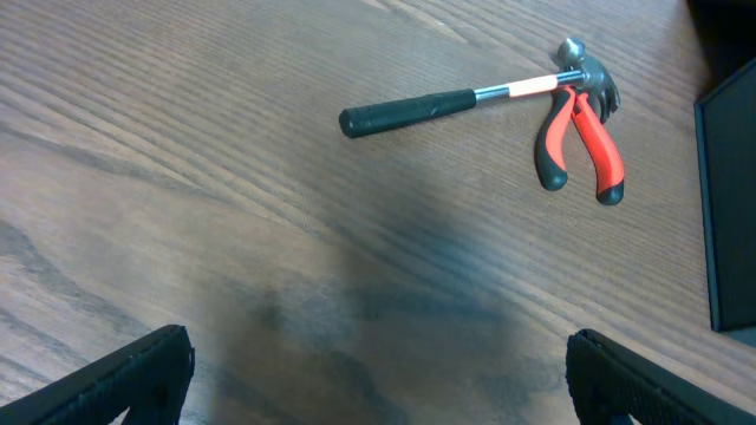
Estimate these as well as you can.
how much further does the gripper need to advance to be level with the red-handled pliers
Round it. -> 18 cm
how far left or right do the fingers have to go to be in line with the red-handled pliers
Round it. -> right: 12 cm
